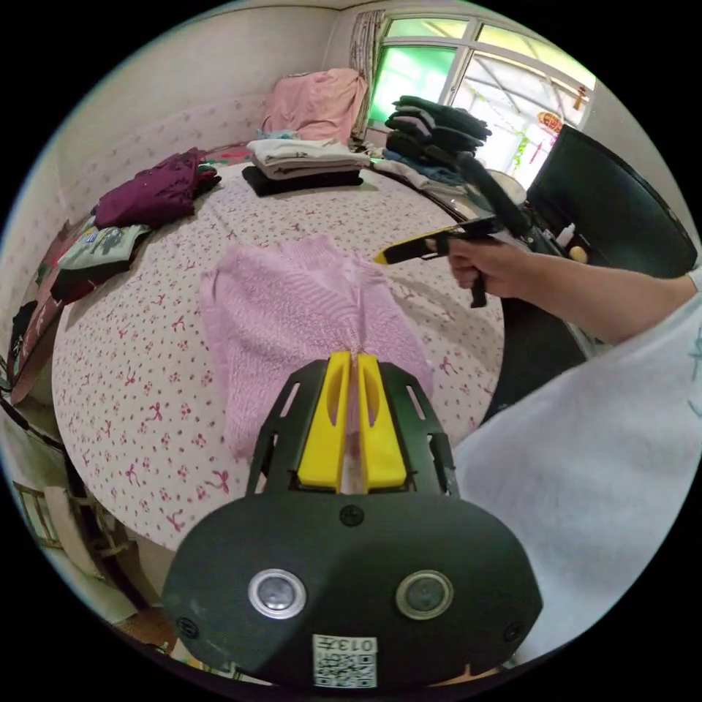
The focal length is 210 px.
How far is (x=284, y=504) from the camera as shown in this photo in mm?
47

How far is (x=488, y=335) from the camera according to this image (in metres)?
0.33

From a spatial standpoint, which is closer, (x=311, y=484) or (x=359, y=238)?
(x=311, y=484)

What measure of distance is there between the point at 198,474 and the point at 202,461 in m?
0.02

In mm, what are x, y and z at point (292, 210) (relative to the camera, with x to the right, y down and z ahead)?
(-149, -350, 410)

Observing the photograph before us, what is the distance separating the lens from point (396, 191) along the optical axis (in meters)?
0.58

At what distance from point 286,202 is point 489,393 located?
61.5cm

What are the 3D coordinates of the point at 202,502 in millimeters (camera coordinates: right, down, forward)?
(-165, 159, 153)

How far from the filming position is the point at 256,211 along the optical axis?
0.39 metres

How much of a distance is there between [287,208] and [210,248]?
0.700 feet

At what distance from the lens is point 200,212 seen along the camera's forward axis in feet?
1.24

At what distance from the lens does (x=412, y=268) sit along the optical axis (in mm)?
365

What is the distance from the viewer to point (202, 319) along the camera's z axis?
9.71 inches

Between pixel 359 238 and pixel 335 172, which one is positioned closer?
pixel 359 238

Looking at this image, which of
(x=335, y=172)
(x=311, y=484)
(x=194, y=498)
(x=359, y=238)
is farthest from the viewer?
(x=335, y=172)

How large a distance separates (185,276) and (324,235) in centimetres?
27.1

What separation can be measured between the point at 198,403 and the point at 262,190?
0.55 meters

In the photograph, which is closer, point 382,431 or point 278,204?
point 382,431

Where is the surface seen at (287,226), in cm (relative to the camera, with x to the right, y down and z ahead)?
(-14.2, -27.5, 37.3)

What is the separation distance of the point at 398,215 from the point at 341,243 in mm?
248

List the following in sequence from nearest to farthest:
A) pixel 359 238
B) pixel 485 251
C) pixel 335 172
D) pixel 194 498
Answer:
pixel 194 498, pixel 485 251, pixel 359 238, pixel 335 172

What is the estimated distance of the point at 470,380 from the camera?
0.28 m

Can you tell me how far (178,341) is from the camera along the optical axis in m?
0.23
